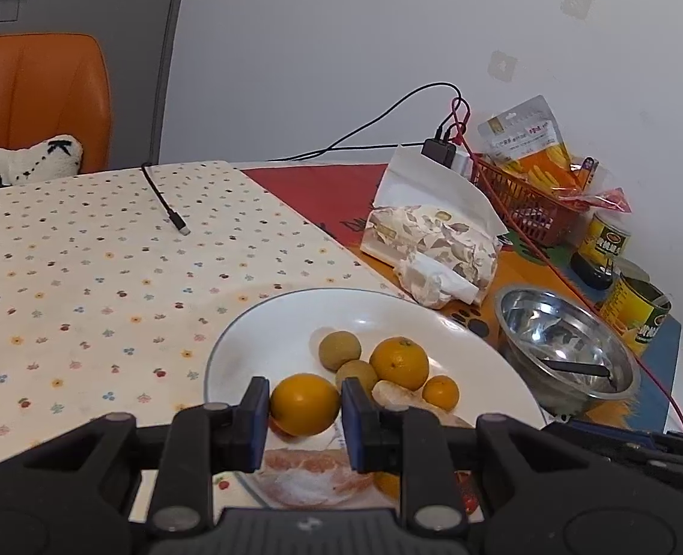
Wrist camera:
Question: In terms of depth, which comes first from the camera: the surface at (244, 45) or the white plate at (252, 336)? Reply in plain English.
Answer: Comparing the surface at (244, 45) with the white plate at (252, 336), the nearer to the camera is the white plate at (252, 336).

Question: Find the distance between the orange at (304, 403) and the camera. Reply in plain English.
Answer: The estimated depth of the orange at (304, 403) from the camera is 141 mm.

Question: I'd like the distance from the camera to the surface at (247, 187). Reply in plain English.
Answer: The photo places the surface at (247, 187) at a depth of 540 mm.

Question: Estimate the real-world distance between the orange at (304, 403) and the white plate at (252, 336). Reply in plain English.
Answer: Measured point to point, the orange at (304, 403) and the white plate at (252, 336) are 130 mm apart.

Question: Work out how far the surface at (488, 384) is from the camera's viewpoint. Reply in plain English.
Answer: Looking through the camera, the surface at (488, 384) is about 289 mm away.

Question: Work out whether the surface at (411, 31) or the surface at (485, 405) is the more distant one. Reply in plain English.
Answer: Seen from the camera, of the surface at (411, 31) and the surface at (485, 405) the further one is the surface at (411, 31).

Question: How far off is the surface at (567, 454) from whoever took this picture? Reply in plain English.
Answer: The camera sees the surface at (567, 454) at a depth of 79 mm.

Question: Is the surface at (375, 360) nearer than 360 mm to the camera or not?
Answer: yep

